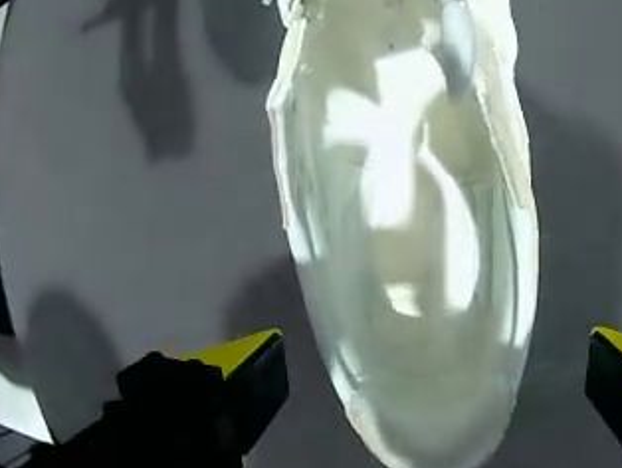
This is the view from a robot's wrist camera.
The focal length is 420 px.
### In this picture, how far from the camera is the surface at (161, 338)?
26 centimeters

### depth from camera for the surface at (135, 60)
25 centimeters

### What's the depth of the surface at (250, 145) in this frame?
23 centimeters

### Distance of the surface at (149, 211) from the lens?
25 centimeters

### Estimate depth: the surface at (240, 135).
23 centimeters

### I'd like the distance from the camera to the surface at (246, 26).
23 centimeters

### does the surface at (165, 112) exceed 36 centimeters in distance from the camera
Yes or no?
No

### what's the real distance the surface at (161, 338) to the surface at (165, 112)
14 centimeters

